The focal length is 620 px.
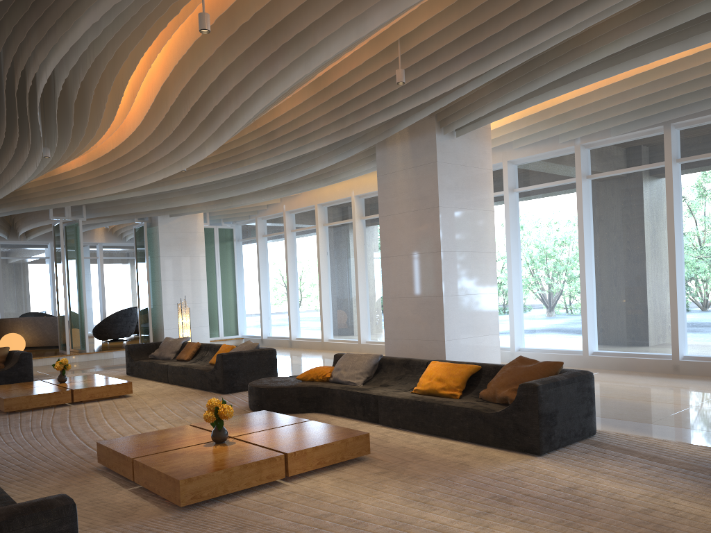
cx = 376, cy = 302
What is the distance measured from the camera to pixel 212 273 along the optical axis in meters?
17.2

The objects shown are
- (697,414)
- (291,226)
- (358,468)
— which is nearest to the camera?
(358,468)

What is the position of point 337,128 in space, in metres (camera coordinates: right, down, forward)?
(-0.53, -2.38, 8.41)

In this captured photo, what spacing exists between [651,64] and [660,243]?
104 inches

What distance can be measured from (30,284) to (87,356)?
765 cm

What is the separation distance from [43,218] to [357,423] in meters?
13.4

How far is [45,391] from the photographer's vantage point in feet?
27.1

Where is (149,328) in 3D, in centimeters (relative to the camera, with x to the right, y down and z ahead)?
(-583, 68, 1580)

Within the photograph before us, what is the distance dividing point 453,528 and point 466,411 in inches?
75.2

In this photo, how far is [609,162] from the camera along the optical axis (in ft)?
31.1

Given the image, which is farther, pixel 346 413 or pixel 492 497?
pixel 346 413

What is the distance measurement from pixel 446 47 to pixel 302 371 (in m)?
6.35

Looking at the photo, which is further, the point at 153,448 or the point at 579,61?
the point at 579,61

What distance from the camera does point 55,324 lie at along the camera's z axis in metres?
16.4

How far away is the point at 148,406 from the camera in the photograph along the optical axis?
7.96 m

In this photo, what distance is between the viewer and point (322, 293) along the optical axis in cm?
1476

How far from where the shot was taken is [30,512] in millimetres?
2385

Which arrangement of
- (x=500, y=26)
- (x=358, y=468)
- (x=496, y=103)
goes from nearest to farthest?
(x=358, y=468) < (x=500, y=26) < (x=496, y=103)

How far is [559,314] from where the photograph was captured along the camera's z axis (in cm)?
1025

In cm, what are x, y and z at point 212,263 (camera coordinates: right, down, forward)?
(-460, -108, 1719)

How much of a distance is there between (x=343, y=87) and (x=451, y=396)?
4.04m

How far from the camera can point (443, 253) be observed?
8604 mm

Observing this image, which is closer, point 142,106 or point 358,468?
point 358,468
